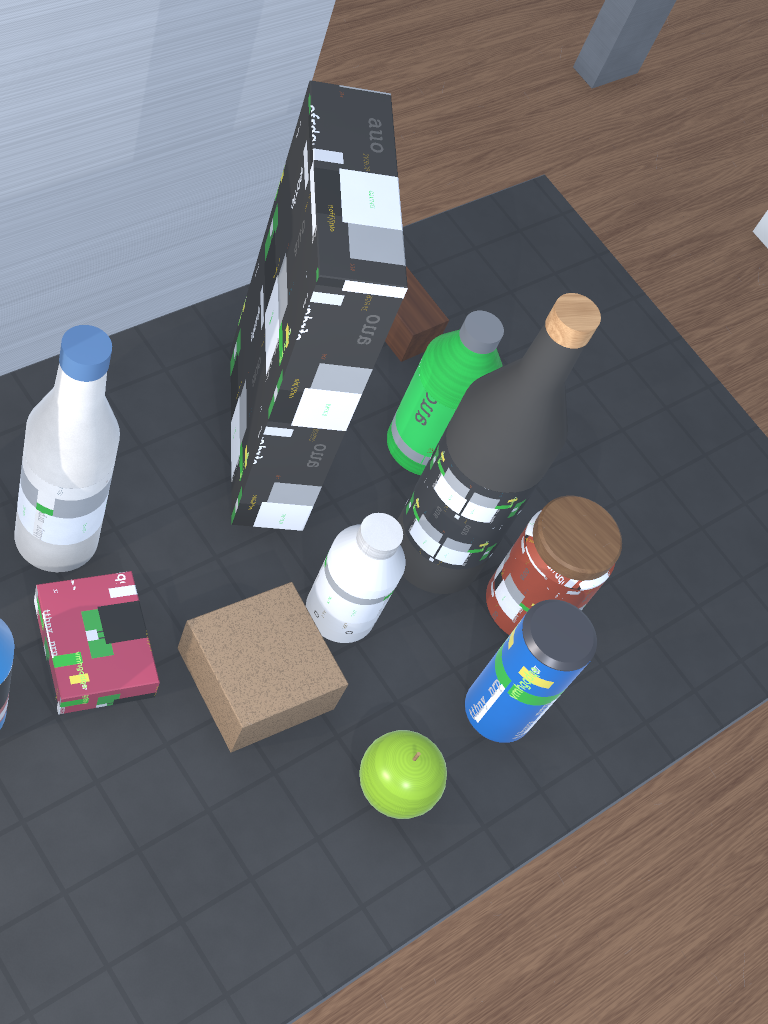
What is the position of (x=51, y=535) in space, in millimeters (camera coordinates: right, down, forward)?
(-229, 16, 1008)

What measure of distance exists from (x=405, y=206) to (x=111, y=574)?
173.5cm

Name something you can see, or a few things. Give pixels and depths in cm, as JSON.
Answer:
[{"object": "jar", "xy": [555, 560], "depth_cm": 103.2}]

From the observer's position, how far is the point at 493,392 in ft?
3.16

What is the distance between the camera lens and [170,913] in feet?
3.11

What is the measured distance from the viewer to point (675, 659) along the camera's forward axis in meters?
1.16

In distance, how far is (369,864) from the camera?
3.285 feet

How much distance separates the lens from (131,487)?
1.10m

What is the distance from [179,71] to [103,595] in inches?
28.22

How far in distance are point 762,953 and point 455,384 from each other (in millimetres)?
1314

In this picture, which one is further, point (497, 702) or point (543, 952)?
point (543, 952)

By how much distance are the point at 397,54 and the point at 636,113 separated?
0.50m

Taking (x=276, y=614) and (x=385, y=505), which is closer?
(x=276, y=614)

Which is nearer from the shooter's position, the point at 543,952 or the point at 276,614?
the point at 276,614

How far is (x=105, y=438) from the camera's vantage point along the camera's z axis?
3.078ft

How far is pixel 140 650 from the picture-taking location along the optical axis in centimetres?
100.9

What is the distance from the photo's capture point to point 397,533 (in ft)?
3.29

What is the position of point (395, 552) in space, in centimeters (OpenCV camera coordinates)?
(0.8, 2.8, 100.8)
